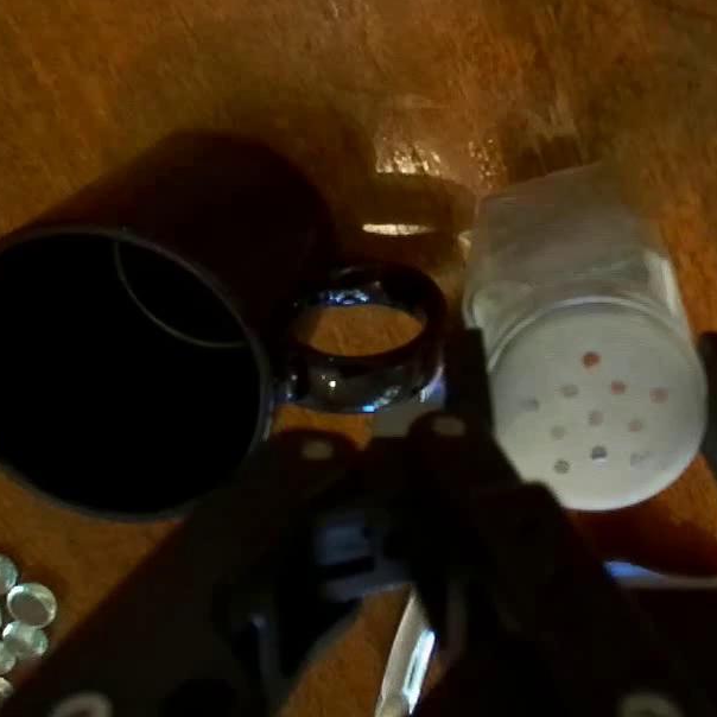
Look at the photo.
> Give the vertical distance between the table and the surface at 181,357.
Its height is 1.6 cm.
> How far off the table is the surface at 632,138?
It's 0.0 cm up.
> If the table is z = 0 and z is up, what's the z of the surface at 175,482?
Its height is 8.5 cm.
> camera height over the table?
The camera is at 27.3 cm.
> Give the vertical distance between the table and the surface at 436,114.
Its height is 0.0 cm.
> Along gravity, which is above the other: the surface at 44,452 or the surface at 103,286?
It's the surface at 44,452.
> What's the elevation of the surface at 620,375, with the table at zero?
It's 13.4 cm up.
